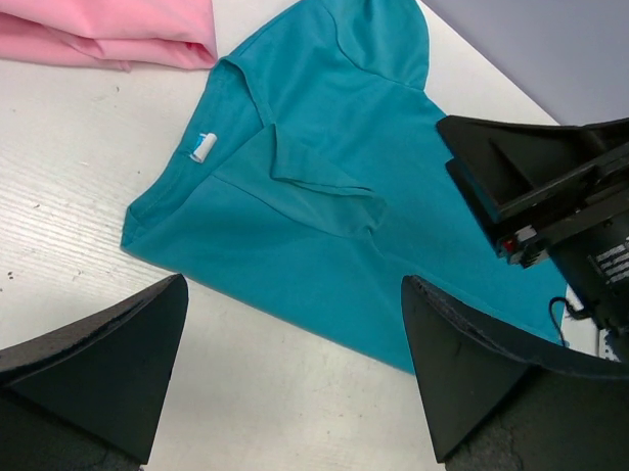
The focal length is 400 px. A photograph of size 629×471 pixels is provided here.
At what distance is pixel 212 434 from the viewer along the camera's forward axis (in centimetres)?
33.2

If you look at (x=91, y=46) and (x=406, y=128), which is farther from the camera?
(x=406, y=128)

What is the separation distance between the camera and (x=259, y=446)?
1.154ft

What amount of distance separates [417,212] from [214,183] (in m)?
0.247

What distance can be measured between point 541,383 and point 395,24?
0.491m

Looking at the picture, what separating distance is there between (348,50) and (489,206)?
0.284 m

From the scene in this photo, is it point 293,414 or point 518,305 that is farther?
point 518,305

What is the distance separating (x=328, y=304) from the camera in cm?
39.7

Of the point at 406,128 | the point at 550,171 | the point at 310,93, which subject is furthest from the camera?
the point at 406,128

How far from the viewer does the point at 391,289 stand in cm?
44.2

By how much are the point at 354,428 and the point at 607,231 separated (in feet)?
0.964

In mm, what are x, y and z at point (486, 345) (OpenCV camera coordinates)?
(35, 22, 82)

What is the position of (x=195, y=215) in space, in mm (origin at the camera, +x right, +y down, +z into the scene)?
(-98, -17, 330)

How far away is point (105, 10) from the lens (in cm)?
29.1

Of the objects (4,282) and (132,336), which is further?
(4,282)

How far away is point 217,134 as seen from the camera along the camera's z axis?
35.8 cm

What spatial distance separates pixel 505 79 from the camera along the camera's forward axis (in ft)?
1.951

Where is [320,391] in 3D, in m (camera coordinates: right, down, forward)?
(0.006, 0.151, 0.388)

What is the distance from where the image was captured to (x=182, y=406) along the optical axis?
1.059 ft

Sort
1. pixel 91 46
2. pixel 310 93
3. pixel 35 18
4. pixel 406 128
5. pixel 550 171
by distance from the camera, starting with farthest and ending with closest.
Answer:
pixel 406 128 → pixel 310 93 → pixel 91 46 → pixel 35 18 → pixel 550 171

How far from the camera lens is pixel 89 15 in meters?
0.287

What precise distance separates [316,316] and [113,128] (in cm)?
24.2

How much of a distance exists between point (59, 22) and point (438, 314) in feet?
1.054
